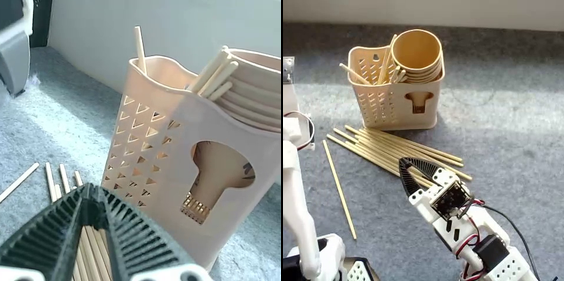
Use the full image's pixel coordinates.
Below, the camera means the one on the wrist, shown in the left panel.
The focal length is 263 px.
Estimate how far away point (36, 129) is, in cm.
39.6
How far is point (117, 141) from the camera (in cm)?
26.0
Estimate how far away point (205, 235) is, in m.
0.23
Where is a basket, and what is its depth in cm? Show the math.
Position in the image: (169, 152)
Edges: (117, 113), (253, 207)
Size in the image = √((253 - 117)² + (207 - 113)²) = 165 px
Physical size ≈ 13.6 cm
Distance = focal length × physical size / size in the image = 263 × 13.6 / 165 = 21.7 cm
